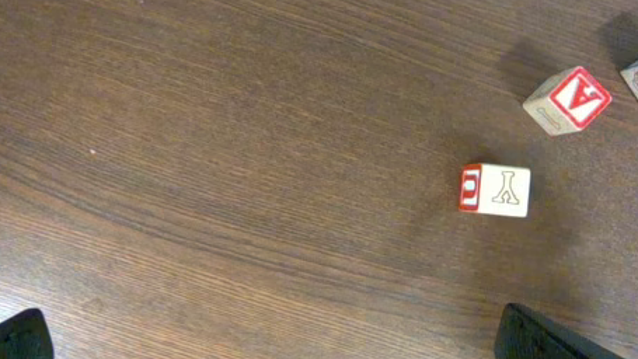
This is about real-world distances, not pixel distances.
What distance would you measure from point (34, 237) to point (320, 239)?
191 mm

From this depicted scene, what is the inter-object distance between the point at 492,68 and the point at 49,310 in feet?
1.121

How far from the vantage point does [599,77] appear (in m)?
0.331

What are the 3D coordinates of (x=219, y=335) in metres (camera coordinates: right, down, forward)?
(-0.067, 0.104, 0.299)

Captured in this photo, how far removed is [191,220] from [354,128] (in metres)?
0.126

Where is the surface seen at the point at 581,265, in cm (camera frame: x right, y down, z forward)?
(17.7, 5.8, 32.6)

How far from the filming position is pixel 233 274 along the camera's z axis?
30.1cm

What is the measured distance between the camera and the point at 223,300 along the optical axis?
0.983 feet

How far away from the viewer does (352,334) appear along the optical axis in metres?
0.308

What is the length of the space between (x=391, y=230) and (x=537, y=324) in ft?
0.737

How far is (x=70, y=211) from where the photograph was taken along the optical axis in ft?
0.952

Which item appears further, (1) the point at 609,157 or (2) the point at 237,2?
(1) the point at 609,157

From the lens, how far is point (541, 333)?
0.086 metres

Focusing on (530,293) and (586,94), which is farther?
(530,293)

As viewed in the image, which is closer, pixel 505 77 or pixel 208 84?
pixel 208 84

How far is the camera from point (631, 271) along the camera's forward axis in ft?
1.080

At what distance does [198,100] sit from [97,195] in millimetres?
93

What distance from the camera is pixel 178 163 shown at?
0.980ft

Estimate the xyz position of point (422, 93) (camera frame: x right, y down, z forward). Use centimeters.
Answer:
(7.0, -5.9, 31.7)

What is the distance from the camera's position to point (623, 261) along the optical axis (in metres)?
0.329

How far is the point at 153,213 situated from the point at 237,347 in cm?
10.5
